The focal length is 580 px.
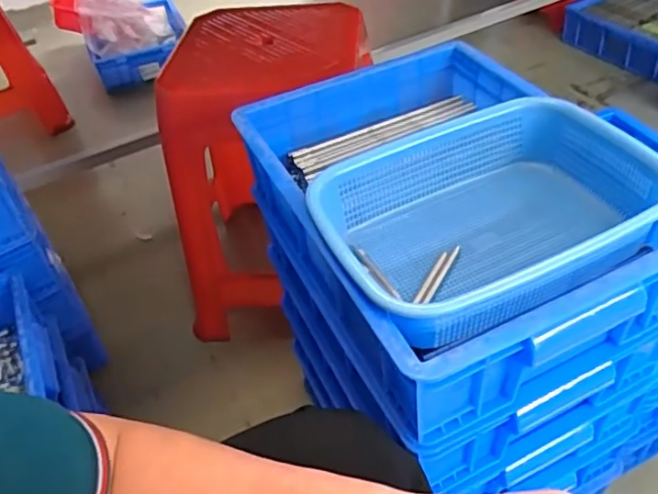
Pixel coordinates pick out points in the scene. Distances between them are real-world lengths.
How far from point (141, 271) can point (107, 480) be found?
1.070m

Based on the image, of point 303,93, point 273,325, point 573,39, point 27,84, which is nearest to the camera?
point 303,93

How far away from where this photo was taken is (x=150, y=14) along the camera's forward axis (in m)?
1.749

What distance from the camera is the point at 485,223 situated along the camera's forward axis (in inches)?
21.54

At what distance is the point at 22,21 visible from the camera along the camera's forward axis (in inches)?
78.96

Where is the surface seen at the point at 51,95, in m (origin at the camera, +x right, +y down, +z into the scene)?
(-0.703, -0.384, 1.523)

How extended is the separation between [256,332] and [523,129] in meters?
0.628

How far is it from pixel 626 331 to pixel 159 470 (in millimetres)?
392

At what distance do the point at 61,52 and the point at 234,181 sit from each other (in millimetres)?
1079

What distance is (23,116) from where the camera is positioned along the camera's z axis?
150.9cm

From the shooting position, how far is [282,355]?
1.042 metres

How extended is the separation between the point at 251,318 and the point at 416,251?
565 millimetres

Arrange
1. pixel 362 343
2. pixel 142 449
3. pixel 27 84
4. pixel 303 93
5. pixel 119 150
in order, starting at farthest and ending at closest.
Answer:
pixel 27 84, pixel 119 150, pixel 303 93, pixel 362 343, pixel 142 449

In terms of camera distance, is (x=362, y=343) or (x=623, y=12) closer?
(x=362, y=343)

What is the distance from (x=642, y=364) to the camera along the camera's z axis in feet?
1.904

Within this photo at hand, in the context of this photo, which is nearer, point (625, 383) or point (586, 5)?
point (625, 383)

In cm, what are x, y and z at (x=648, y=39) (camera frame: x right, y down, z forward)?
(86.5, -56.4, 154.4)

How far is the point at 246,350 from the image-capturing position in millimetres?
1059

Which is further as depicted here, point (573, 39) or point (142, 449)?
point (573, 39)

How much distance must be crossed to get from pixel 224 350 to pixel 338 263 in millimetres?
666

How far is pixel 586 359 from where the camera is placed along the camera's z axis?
50.2 cm

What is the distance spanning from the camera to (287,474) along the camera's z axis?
338 mm

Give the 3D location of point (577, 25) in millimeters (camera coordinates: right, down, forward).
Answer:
(727, -648, 1675)
